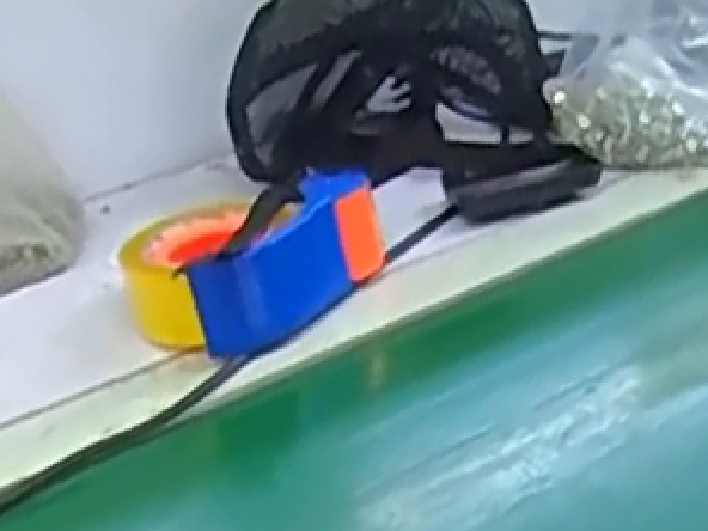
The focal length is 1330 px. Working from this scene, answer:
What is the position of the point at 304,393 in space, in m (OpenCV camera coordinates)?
(-0.031, 0.082, 0.861)

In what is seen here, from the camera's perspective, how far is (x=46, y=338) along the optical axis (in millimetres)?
831

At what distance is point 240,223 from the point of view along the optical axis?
33.42 inches

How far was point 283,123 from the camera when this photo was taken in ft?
3.25

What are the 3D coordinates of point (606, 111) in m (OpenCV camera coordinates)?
(0.186, -0.114, 0.976)

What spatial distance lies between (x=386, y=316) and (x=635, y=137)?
0.874 feet

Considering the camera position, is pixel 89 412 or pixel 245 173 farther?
pixel 245 173

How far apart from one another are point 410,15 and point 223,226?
261 millimetres

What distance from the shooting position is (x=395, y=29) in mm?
1021

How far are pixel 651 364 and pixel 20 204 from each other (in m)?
0.43

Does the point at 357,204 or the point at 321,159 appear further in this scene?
the point at 321,159

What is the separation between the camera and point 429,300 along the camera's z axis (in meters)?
0.85

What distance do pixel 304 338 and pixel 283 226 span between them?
71 mm

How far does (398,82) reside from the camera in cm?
105.3

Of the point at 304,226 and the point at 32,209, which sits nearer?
the point at 304,226

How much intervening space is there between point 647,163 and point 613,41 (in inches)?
3.87

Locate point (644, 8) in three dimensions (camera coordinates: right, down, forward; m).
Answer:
(0.211, -0.187, 0.958)

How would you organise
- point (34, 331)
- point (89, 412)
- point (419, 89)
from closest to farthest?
point (89, 412) < point (34, 331) < point (419, 89)

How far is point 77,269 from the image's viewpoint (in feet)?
3.03

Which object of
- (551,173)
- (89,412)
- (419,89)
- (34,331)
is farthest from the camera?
(419,89)

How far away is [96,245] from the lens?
0.95m

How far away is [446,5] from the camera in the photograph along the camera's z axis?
3.245 feet

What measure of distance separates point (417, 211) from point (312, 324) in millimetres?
150
